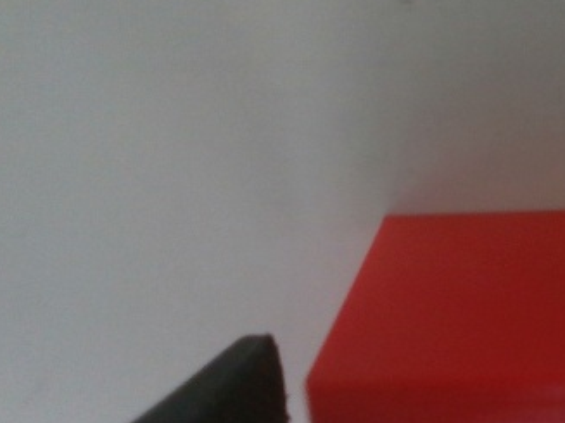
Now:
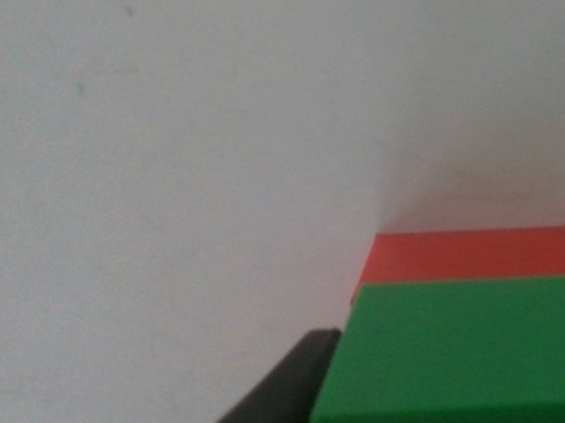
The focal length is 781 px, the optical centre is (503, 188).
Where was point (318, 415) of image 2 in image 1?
on the gripper
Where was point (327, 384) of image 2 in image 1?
on the gripper
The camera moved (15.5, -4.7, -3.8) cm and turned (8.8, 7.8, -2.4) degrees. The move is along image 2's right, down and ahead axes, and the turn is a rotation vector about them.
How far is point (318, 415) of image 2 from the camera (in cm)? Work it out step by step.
Same point in image 1: it moves with the camera, so can't triangulate
Depth ~ 8.2 cm
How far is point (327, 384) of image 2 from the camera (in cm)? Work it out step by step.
Same point in image 1: it moves with the camera, so can't triangulate
Depth ~ 8.9 cm
